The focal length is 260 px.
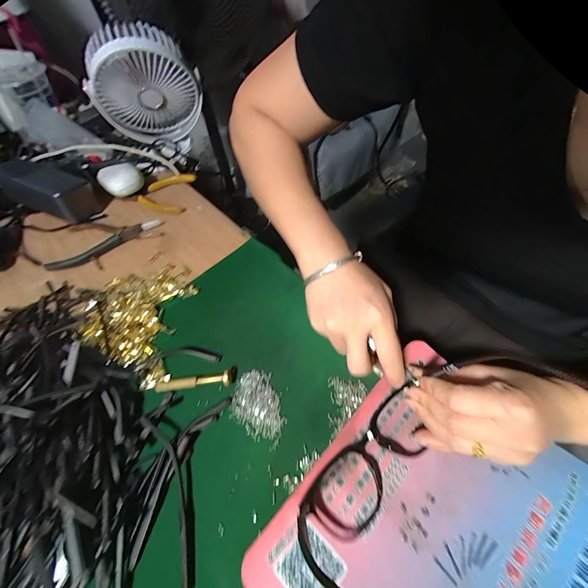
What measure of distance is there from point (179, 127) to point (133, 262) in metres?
0.307

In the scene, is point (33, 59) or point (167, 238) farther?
point (33, 59)

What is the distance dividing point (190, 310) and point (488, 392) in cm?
29.0

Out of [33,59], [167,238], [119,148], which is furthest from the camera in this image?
[33,59]

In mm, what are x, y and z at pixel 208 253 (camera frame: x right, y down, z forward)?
(-118, -55, 358)

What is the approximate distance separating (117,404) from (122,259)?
197 mm

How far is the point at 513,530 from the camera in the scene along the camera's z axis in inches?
7.52

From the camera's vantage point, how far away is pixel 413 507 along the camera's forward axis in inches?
7.92

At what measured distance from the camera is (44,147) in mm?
458

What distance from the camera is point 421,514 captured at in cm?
19.9

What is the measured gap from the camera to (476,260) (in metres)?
0.308

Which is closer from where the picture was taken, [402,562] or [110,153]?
[402,562]

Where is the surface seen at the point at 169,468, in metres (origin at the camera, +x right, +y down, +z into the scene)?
(-0.106, 0.149, 0.222)

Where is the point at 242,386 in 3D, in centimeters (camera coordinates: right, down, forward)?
(-5.2, 9.2, 25.9)

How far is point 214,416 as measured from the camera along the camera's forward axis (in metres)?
0.246

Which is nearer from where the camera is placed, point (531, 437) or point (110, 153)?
point (531, 437)

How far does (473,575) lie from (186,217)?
475 millimetres

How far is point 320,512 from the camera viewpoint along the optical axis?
204 millimetres

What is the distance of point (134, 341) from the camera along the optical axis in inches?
11.24

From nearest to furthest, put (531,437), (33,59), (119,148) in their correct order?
(531,437) < (119,148) < (33,59)

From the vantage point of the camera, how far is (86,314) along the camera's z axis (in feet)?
1.015

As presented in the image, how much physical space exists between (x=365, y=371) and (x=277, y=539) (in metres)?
0.142

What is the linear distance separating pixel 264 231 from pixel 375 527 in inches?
21.59
